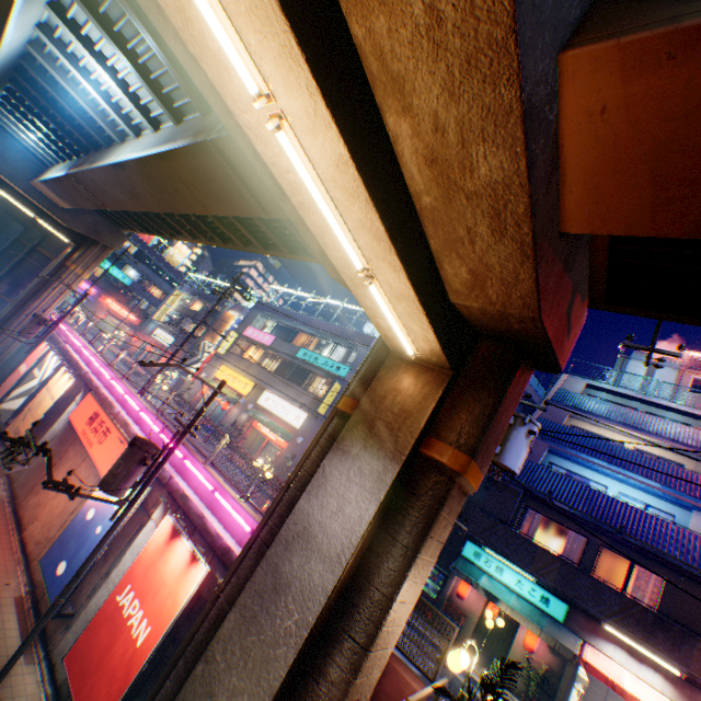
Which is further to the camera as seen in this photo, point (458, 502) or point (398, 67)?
point (458, 502)

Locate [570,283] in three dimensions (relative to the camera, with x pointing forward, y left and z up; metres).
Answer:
(5.86, -3.67, 1.13)

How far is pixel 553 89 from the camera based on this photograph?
130 inches

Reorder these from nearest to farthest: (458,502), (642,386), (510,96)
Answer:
1. (510,96)
2. (458,502)
3. (642,386)

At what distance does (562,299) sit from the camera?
5.77m

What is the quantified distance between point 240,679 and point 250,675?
197 millimetres

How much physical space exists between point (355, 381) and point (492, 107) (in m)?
6.10

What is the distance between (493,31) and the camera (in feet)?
8.61

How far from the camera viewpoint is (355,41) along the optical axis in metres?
3.24

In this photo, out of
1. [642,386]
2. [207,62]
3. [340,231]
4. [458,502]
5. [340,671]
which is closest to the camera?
[207,62]

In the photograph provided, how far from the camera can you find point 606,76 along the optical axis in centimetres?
314

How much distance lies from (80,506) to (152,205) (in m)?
12.3

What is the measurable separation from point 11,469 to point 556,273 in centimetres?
1199

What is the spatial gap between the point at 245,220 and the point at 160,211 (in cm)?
318

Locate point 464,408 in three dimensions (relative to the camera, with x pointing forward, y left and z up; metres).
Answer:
(6.74, -2.20, -1.11)

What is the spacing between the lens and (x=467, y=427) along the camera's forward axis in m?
6.55

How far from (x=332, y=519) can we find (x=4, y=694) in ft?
37.1

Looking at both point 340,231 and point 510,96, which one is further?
point 340,231

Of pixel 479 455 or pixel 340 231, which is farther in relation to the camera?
pixel 479 455

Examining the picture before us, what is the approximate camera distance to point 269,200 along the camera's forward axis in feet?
27.0

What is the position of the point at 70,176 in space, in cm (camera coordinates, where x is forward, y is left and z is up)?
(1661, 1326, 823)

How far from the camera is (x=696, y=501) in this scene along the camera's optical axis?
15.0 metres

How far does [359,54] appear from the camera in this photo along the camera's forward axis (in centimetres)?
332
